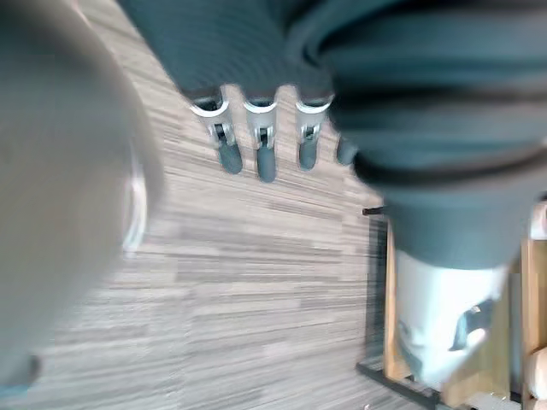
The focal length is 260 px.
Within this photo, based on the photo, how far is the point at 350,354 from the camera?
3.055ft

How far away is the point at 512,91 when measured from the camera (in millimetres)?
43

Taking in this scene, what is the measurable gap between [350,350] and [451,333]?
1003 millimetres

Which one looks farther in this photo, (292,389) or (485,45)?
(292,389)

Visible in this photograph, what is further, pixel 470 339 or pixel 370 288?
pixel 370 288

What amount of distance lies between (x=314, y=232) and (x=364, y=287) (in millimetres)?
340

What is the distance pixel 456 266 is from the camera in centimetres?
6.0

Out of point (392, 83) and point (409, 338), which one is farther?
point (409, 338)

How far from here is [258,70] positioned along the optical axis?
6.3cm

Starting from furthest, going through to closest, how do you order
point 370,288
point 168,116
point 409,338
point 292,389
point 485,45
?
point 370,288 → point 292,389 → point 168,116 → point 409,338 → point 485,45

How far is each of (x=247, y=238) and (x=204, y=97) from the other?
2.007 feet

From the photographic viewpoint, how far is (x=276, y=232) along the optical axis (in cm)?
75.6

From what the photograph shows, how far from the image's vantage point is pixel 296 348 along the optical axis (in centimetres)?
78.3

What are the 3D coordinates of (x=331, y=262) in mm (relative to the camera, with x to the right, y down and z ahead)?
(176, 177, 890)

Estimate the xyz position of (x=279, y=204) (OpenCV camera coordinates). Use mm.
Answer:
(-2, -22, 768)

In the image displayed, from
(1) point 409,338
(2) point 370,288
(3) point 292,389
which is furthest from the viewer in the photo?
(2) point 370,288

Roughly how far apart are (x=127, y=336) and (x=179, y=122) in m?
0.470

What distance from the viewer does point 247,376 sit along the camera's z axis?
0.679m

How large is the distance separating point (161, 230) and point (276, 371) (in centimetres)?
51.8

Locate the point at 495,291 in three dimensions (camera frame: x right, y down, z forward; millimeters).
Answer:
(58, 21, 68)

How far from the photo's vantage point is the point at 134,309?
1.720 ft

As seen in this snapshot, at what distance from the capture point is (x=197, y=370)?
23.49 inches

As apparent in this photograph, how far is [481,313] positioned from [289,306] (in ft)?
2.470
